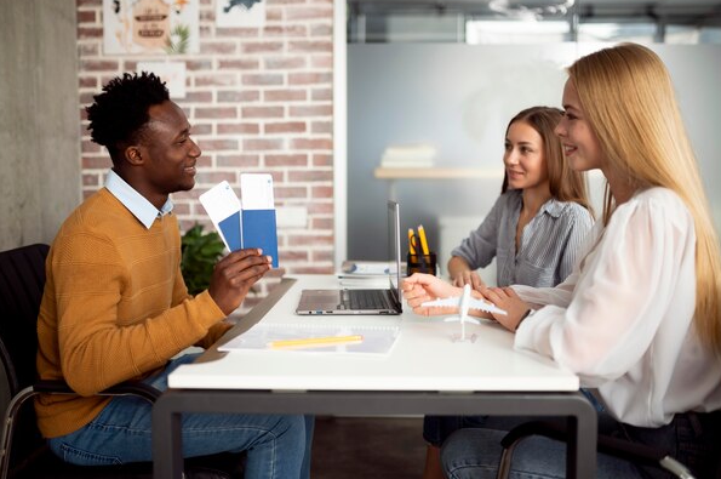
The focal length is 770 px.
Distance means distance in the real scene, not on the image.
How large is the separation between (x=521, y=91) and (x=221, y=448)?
2.48 m

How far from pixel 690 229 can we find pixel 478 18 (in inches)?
94.3

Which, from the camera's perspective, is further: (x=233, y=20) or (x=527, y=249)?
(x=233, y=20)

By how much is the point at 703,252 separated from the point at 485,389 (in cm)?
54

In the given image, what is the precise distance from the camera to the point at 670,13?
11.7 ft

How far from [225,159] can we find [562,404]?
2644 mm

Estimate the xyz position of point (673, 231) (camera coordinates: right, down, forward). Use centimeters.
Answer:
(59, -2, 145)

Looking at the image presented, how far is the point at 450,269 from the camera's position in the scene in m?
2.91

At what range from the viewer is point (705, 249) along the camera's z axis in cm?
150

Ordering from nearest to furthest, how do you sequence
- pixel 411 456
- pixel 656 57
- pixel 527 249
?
pixel 656 57 < pixel 527 249 < pixel 411 456

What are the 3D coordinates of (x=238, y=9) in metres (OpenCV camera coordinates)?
(-0.57, -1.07, 3.57)

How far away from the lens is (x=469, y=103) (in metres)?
3.67

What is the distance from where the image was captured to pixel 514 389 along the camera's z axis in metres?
1.32

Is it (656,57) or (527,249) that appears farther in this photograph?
(527,249)

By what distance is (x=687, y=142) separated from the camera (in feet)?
5.23

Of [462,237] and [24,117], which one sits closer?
[24,117]

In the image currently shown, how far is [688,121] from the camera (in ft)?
11.8

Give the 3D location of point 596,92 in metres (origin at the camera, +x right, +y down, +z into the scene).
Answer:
(0.50, -0.31, 1.62)

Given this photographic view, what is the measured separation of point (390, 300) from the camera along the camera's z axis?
2.16 metres

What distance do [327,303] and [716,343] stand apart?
39.2 inches

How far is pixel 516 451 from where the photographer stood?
159cm

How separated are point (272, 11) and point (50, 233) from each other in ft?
4.64

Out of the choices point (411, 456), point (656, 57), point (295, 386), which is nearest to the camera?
point (295, 386)
